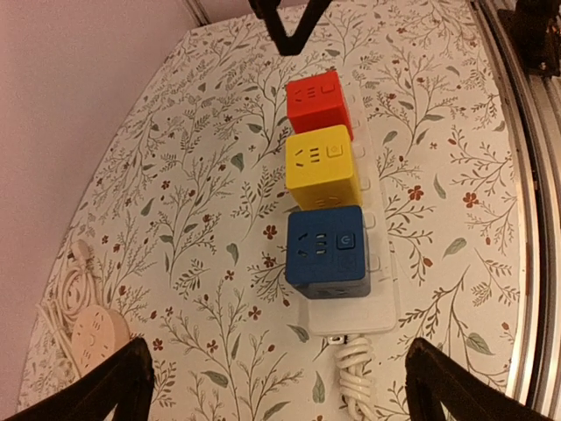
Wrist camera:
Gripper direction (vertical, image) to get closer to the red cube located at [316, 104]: up.
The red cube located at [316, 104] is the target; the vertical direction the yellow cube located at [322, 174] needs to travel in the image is up.
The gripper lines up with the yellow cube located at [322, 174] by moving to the right.
